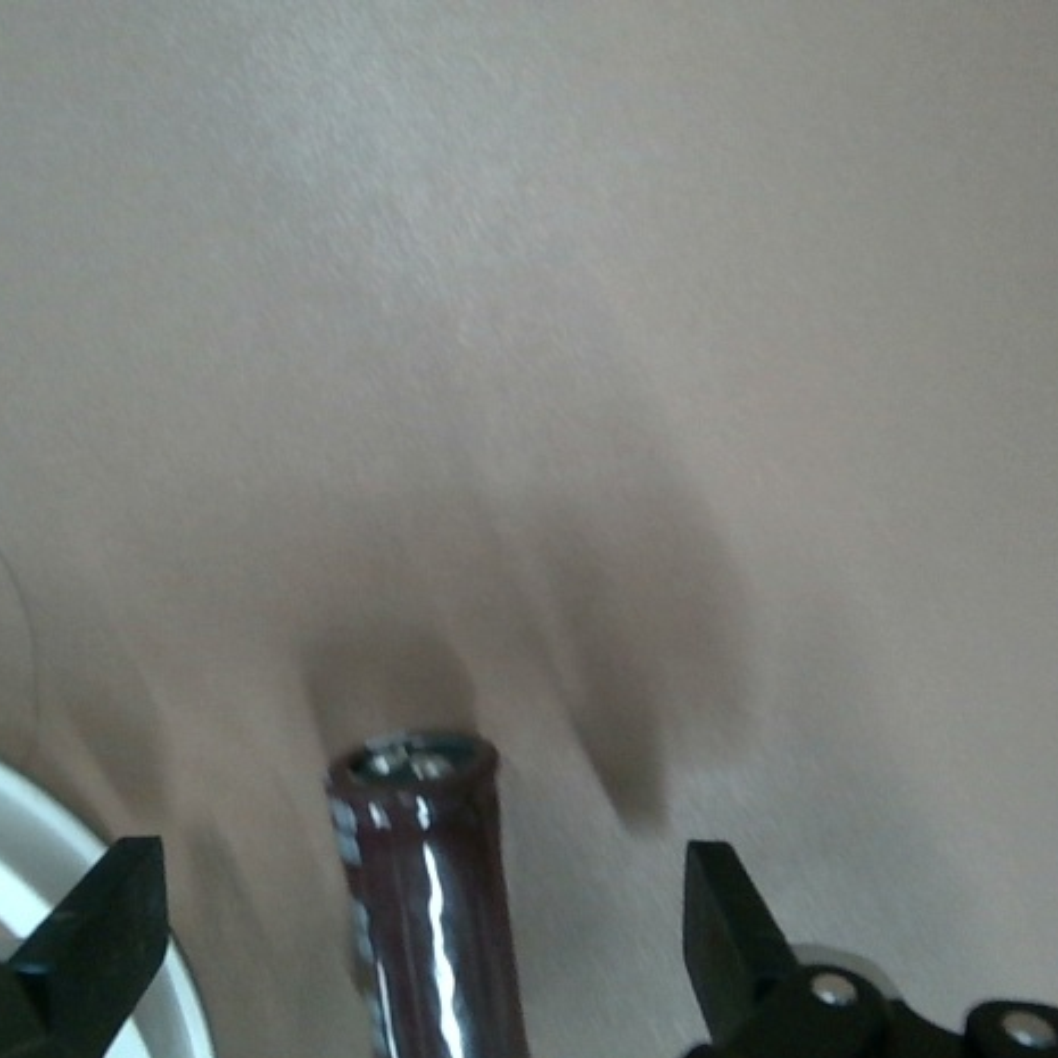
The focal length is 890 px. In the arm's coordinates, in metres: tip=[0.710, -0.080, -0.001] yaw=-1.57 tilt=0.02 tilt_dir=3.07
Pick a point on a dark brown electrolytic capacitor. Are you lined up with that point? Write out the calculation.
Dark brown electrolytic capacitor: at (415, 797)
Spot straight below the gripper: (425, 889)
Error right in the image: about 0.001 m
Error up in the image: about 0.026 m
Image right, in the arm's axes = (cos(yaw), sin(yaw)) = (cos(-1.57), sin(-1.57)) = (0.001, -1.000)
Image up, in the arm's axes = (-sin(yaw), cos(yaw)) = (1.000, 0.001)
Move = error right * image right + error up * image up = 0.001 * (0.001, -1.000) + 0.026 * (1.000, 0.001) = (0.026, -0.001) m
Goal = tip + move = (0.710, -0.080) + (0.026, -0.001) = (0.736, -0.081) m
Length of the move = sqrt(0.026^2 + (-0.001)^2) = 0.026 m
Lined up (within 0.02 m)? 0.026 >= 0.02, so no
